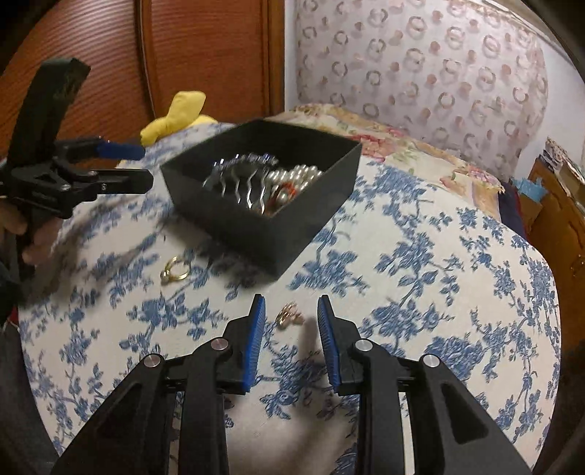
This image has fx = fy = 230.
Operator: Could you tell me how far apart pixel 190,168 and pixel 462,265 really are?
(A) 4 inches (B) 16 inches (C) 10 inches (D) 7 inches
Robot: (C)
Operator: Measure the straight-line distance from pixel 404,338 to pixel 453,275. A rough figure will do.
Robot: 3 inches
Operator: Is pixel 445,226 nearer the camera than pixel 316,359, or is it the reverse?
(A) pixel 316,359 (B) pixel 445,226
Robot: (A)
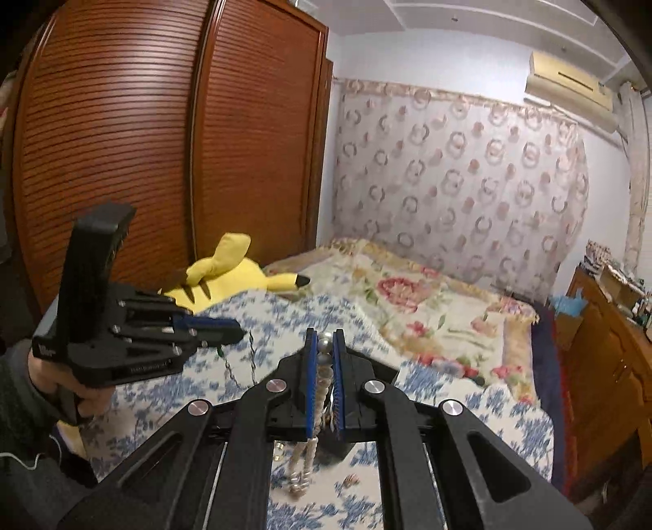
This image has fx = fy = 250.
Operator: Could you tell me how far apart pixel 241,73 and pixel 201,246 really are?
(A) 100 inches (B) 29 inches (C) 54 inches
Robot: (B)
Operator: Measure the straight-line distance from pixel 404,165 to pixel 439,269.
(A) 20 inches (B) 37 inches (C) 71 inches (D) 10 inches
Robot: (B)
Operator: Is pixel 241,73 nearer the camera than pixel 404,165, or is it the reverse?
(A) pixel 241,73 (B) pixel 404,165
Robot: (A)
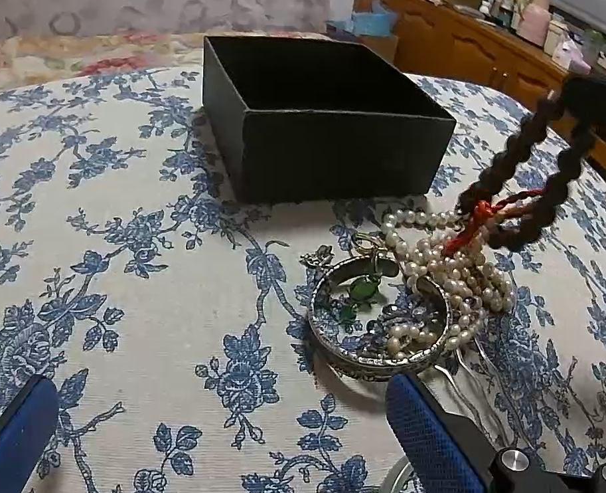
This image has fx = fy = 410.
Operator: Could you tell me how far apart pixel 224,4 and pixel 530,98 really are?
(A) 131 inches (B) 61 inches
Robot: (B)
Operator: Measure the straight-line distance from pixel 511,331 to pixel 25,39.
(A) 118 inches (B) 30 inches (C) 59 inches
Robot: (C)
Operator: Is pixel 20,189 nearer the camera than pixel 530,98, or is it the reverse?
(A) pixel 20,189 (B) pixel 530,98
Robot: (A)
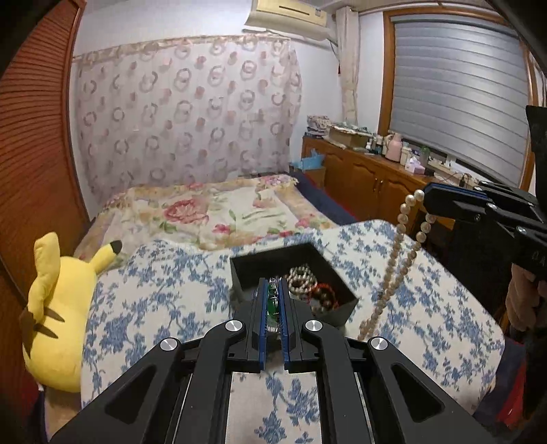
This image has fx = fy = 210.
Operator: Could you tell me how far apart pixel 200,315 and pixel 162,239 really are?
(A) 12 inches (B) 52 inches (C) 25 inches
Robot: (C)
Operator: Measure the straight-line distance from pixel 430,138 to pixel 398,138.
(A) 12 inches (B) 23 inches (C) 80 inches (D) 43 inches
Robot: (A)
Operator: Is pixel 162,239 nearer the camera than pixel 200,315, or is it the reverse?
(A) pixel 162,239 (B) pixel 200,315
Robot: (B)
